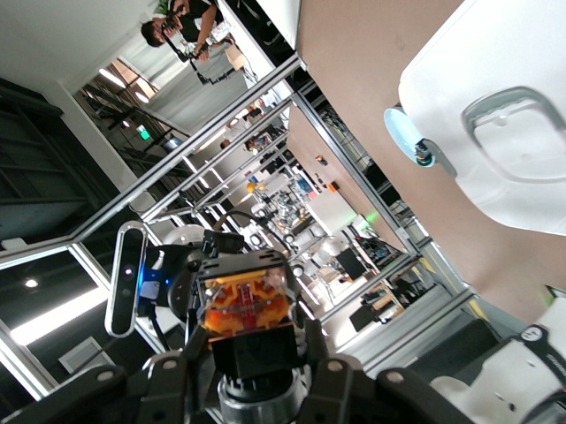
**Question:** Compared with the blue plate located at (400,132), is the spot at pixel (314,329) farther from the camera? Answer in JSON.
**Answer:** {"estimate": false}

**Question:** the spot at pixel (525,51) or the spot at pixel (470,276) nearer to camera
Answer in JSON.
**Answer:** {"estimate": "spot at pixel (525,51)"}

